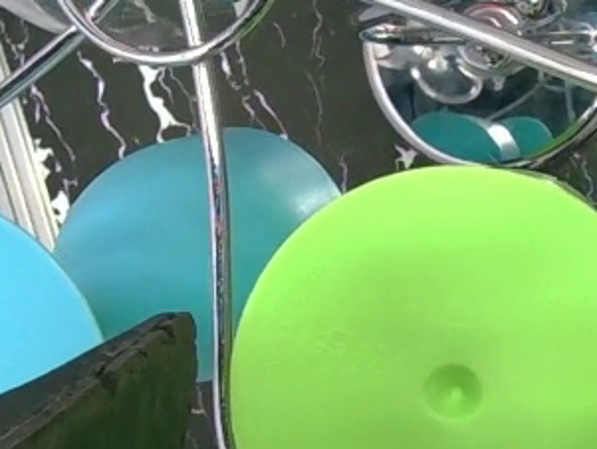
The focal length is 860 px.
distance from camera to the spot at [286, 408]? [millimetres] 142 millimetres
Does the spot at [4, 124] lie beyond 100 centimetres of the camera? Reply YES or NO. NO
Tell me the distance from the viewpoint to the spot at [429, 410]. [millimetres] 136 millimetres
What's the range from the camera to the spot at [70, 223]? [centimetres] 25.3 centimetres
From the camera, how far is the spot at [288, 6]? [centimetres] 50.2 centimetres
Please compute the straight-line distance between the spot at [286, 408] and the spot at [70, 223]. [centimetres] 13.0 centimetres
